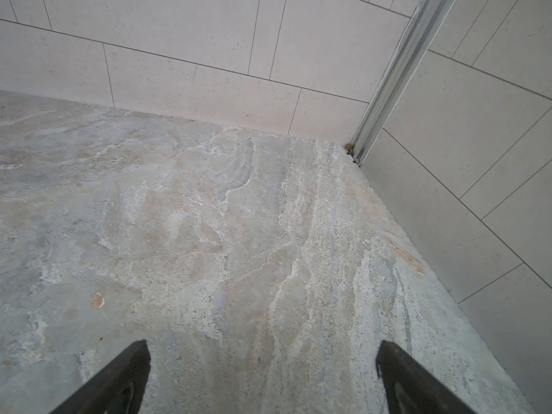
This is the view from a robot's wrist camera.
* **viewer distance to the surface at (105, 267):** 7.1 inches
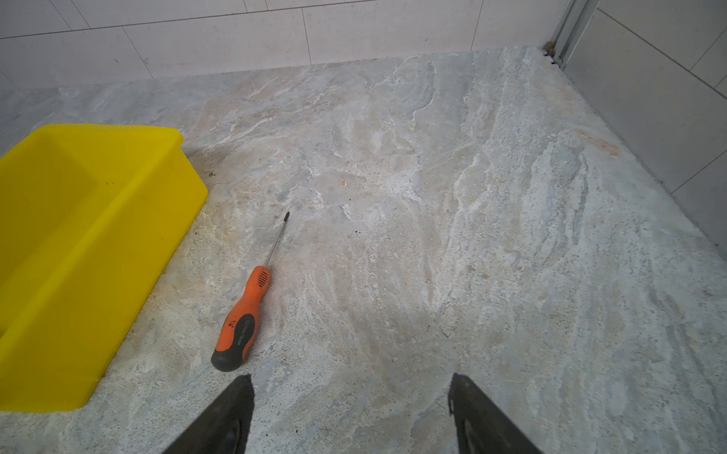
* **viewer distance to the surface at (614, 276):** 8.4 inches
